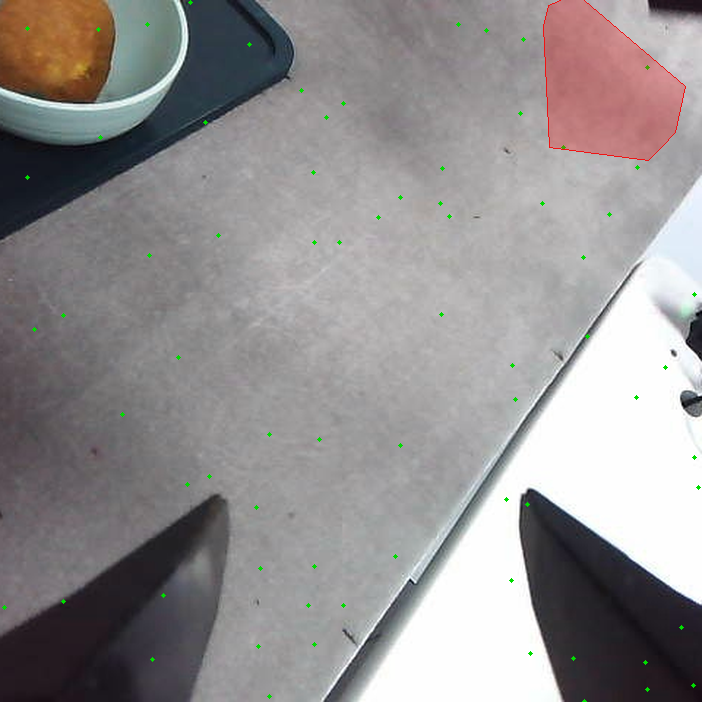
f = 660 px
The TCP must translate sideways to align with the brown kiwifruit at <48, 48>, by 150mm to the left.
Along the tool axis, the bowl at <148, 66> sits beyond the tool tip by 271mm.
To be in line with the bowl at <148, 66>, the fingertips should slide 119mm to the left.
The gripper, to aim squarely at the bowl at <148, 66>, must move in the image up.
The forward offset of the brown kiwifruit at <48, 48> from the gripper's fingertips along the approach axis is 228mm.
